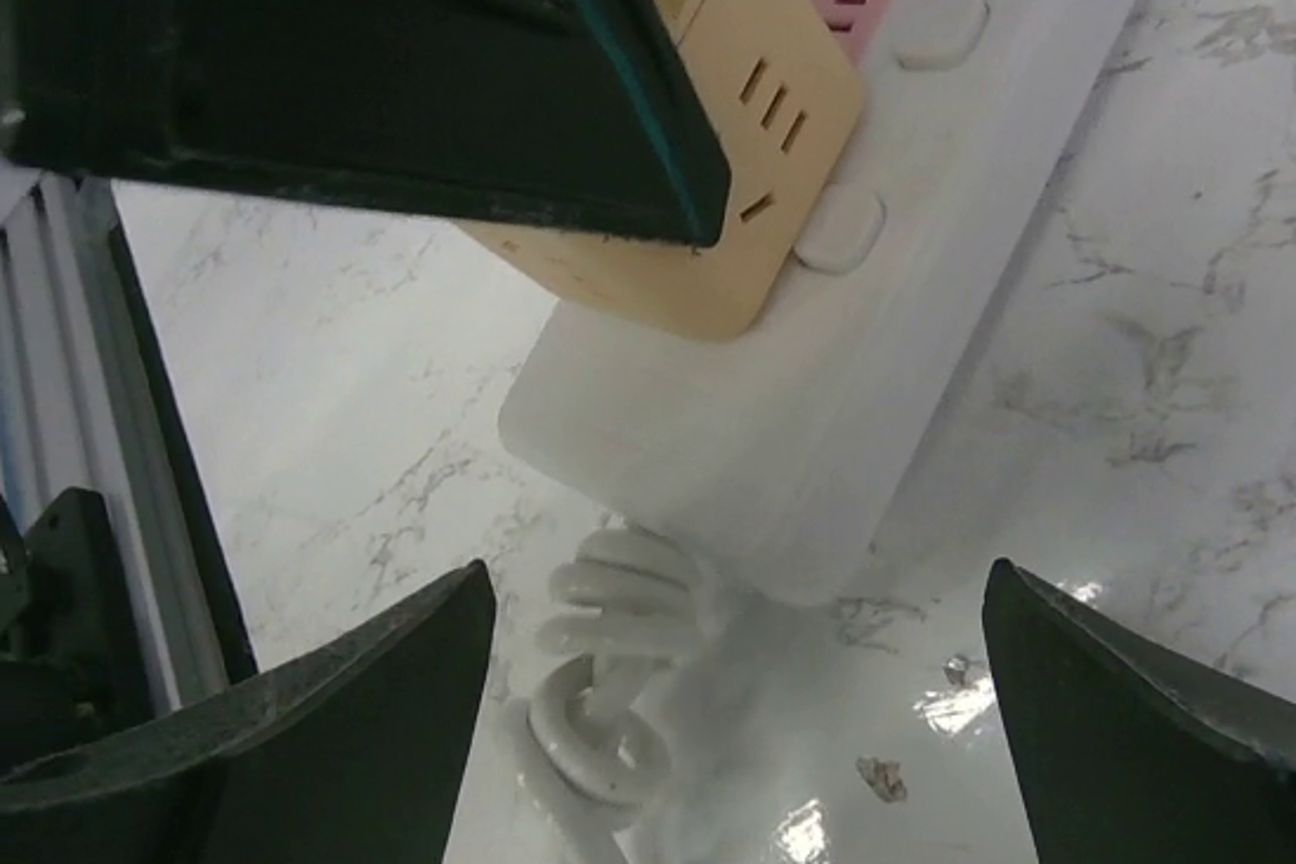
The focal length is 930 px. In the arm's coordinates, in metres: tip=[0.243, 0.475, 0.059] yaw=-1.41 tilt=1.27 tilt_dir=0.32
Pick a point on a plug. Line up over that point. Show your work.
Plug: pixel (787, 192)
Going straight down, the gripper lands at: (840, 636)
Offset right in the picture ≈ 0.016 m (as if seen from straight overhead; perspective puts the point's pixel left of the landing spot)
Offset up in the picture ≈ 0.062 m
Picture right, in the arm's axes = (cos(yaw), sin(yaw)) = (cos(-1.41), sin(-1.41)) = (0.160, -0.987)
Picture up, in the arm's axes = (-sin(yaw), cos(yaw)) = (0.987, 0.160)
Move = offset right × picture right + offset up × picture up = 0.016 × (0.160, -0.987) + 0.062 × (0.987, 0.160) = (0.064, -0.006) m
Goal = tip + move = (0.243, 0.475) + (0.064, -0.006) = (0.307, 0.469) m
Length of the move = √(0.064² + (-0.006)²) = 0.064 m
Lined up already (within 0.02 m)? 0.064 ≥ 0.02, so no
